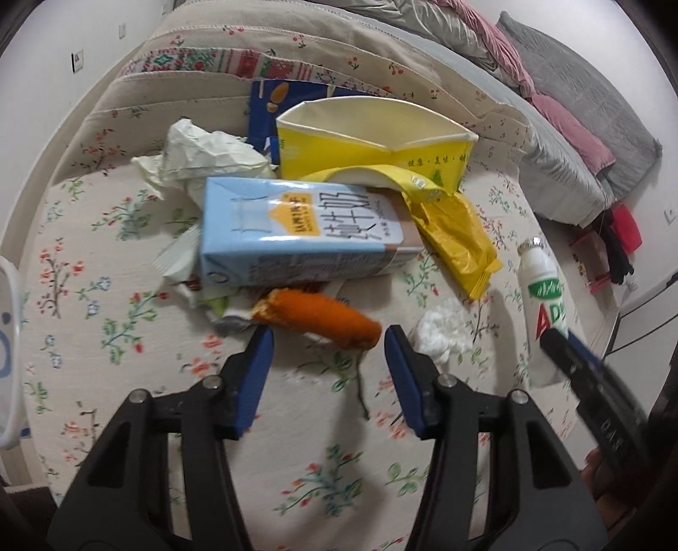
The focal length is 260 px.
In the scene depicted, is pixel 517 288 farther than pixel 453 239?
Yes

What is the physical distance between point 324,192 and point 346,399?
11.5 cm

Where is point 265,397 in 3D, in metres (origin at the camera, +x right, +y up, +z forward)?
(-0.033, -0.069, 0.122)

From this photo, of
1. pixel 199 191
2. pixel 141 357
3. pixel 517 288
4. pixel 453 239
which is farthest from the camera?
pixel 517 288

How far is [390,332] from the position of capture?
11.1cm

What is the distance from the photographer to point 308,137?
0.149 m

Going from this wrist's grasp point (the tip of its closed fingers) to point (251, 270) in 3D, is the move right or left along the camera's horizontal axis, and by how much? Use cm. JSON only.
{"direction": "left", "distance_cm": 3.6}

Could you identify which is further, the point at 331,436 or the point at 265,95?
the point at 265,95

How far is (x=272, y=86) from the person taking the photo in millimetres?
155

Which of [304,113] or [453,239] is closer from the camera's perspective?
[304,113]

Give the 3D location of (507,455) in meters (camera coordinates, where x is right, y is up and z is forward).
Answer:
(0.053, -0.055, 0.047)

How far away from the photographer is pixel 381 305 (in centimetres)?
16.6

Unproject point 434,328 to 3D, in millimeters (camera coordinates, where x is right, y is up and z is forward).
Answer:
(65, -38, 149)

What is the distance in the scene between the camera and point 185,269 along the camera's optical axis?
0.127 meters

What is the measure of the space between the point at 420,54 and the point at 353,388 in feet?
1.009

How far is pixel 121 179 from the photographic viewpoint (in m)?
0.152

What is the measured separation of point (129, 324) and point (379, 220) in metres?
0.158

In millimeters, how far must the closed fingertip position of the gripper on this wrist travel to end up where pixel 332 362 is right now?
22

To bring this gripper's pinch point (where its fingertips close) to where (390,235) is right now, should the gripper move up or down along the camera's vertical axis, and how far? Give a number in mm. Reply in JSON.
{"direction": "up", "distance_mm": 52}

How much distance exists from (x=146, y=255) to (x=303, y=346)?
4.51 inches

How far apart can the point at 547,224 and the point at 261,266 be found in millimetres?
1450

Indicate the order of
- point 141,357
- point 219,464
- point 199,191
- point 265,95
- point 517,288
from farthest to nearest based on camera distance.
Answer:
1. point 517,288
2. point 265,95
3. point 199,191
4. point 141,357
5. point 219,464

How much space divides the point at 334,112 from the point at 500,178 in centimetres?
31.2

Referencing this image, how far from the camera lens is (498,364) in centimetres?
17.1

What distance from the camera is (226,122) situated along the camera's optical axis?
0.578ft

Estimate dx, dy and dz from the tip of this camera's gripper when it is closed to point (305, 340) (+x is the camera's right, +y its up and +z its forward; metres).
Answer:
(-0.013, -0.007, 0.013)

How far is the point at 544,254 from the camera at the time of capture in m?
0.155
